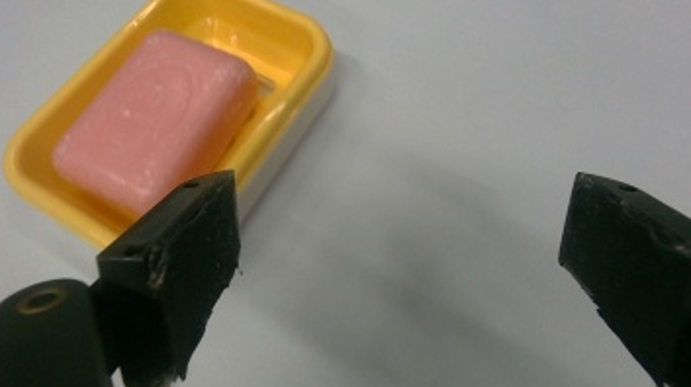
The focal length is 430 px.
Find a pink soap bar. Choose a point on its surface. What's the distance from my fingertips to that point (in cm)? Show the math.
Where the fingertips would meet: pixel (391, 202), depth ≈ 11.2 cm
Pink soap bar: pixel (149, 137), depth ≈ 16.3 cm
Forward = object depth - fingertip depth = 16.3 - 11.2 = 5.1 cm
Right of the fingertips ≈ -8.9 cm
Down from the fingertips ≈ -2.2 cm
Distance = sqrt(forward^2 + right^2 + down^2) = sqrt(5.1^2 + (-8.9)^2 + (-2.2)^2) = 10.5 cm
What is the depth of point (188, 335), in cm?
7.1
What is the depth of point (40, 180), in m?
0.169
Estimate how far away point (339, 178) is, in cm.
20.2
